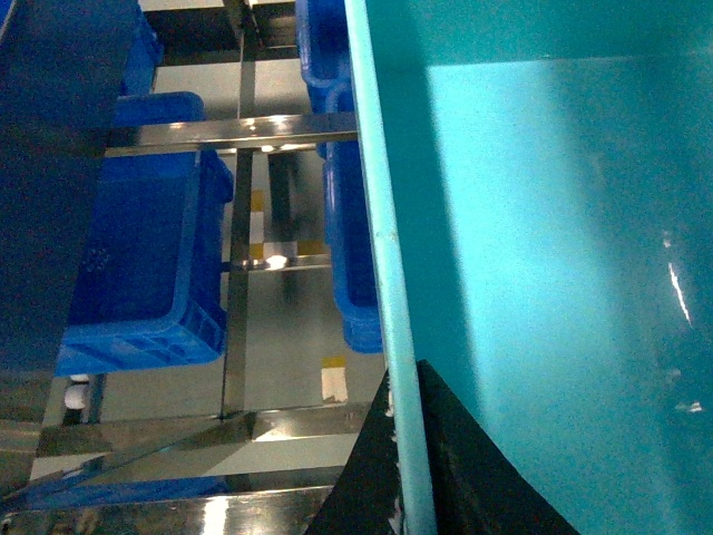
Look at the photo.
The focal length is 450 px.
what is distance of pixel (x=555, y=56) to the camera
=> Looks like 19.8 cm.
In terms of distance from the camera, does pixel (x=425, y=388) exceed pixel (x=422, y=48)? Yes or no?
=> No.
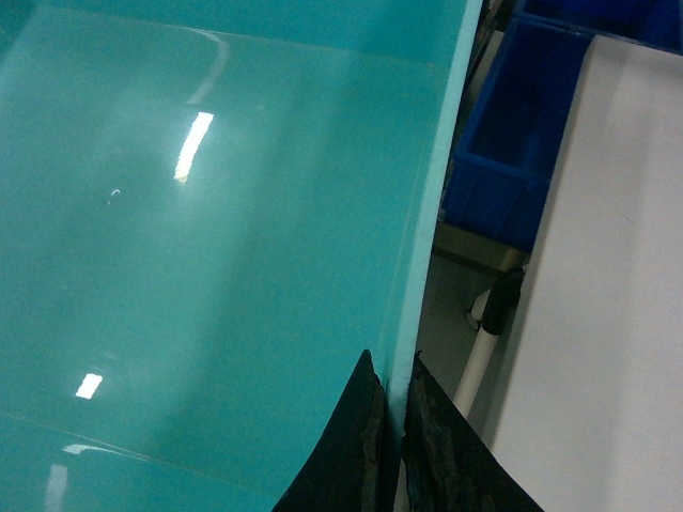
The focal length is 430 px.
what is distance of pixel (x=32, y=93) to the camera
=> Looks like 24.5 cm.
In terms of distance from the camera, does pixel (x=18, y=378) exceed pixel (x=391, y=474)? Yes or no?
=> Yes.
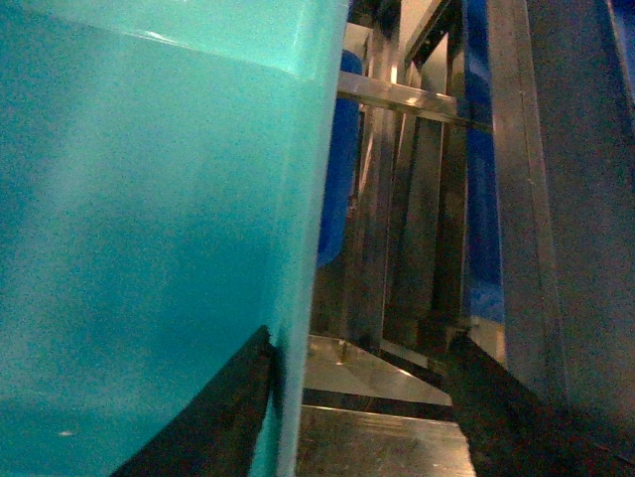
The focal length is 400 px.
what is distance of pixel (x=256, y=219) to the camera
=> Looks like 17.9 cm.
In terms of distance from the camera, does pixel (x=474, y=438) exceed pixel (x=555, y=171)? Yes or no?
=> No.
